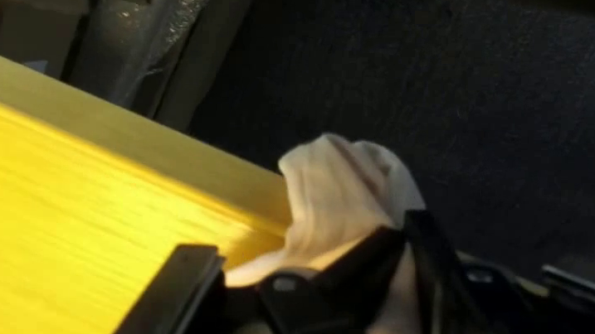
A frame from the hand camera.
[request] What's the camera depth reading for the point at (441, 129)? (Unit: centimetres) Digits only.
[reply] 89.5
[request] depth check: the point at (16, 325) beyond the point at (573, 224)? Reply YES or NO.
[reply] NO.
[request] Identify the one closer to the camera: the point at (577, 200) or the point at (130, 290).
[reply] point at (130, 290)
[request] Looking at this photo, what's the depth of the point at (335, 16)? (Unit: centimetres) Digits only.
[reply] 87.1
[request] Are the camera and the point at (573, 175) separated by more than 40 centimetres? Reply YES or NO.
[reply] YES.
